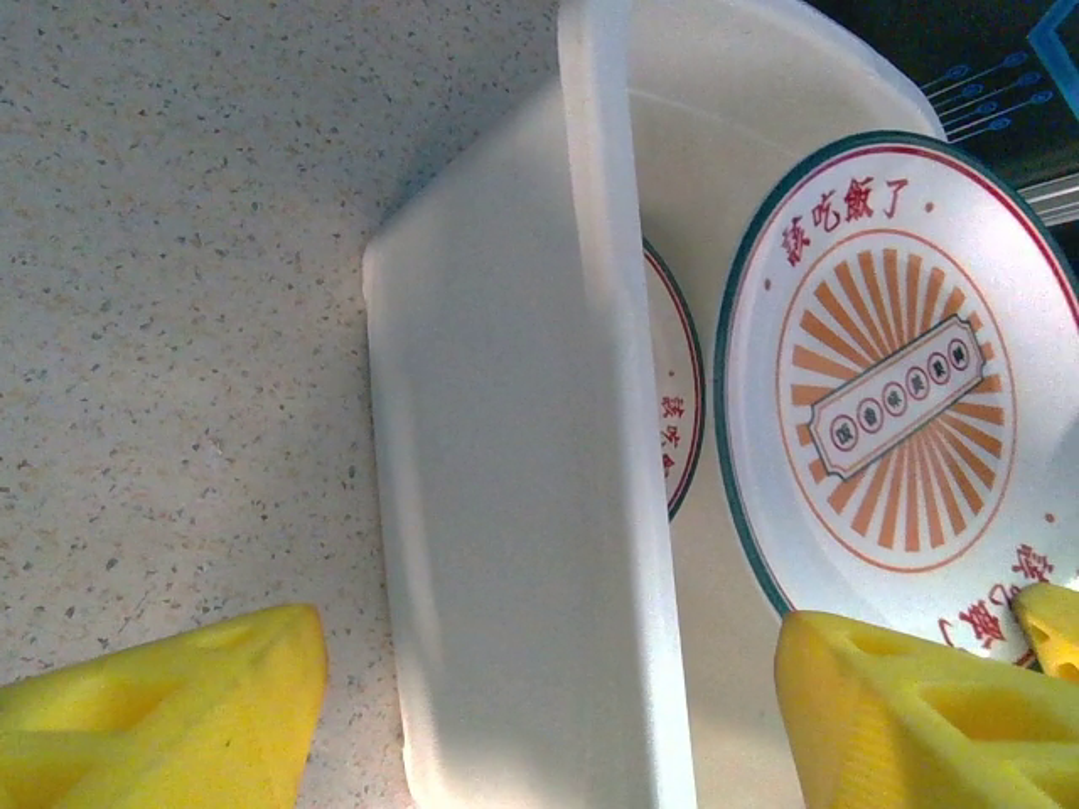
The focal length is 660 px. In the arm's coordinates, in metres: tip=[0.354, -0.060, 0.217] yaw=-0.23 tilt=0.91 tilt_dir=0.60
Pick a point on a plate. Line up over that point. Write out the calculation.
Plate: at (897, 337)
Where the gripper would land: (201, 554)
Gap right in the picture ≈ 0.162 m
Gap up in the picture ≈ 0.075 m
Picture right, in the arm's axes = (cos(yaw), sin(yaw)) = (cos(-0.23), sin(-0.23)) = (0.974, -0.228)
Picture up, in the arm's axes = (-sin(yaw), cos(yaw)) = (0.228, 0.974)
Move = gap right × picture right + gap up × picture up = 0.162 × (0.974, -0.228) + 0.075 × (0.228, 0.974) = (0.175, 0.036) m
Target = tip + move = (0.354, -0.060) + (0.175, 0.036) = (0.529, -0.024) m
Length of the move = √(0.175² + 0.036²) = 0.179 m
Lined up to begin with (within 0.02 m)? 0.179 ≥ 0.02, so no
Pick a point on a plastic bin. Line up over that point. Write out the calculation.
Plastic bin: at (560, 678)
Where the gripper would land: (201, 554)
Gap right in the picture ≈ 0.062 m
Gap up in the picture ≈ -0.028 m
Picture right, in the arm's axes = (cos(yaw), sin(yaw)) = (cos(-0.23), sin(-0.23)) = (0.974, -0.228)
Picture up, in the arm's axes = (-sin(yaw), cos(yaw)) = (0.228, 0.974)
Move = gap right × picture right + gap up × picture up = 0.062 × (0.974, -0.228) + (-0.028) × (0.228, 0.974) = (0.054, -0.041) m
Target = tip + move = (0.354, -0.060) + (0.054, -0.041) = (0.408, -0.101) m
Length of the move = √(0.054² + (-0.041)²) = 0.068 m
Lined up to begin with (within 0.02 m)? 0.068 ≥ 0.02, so no
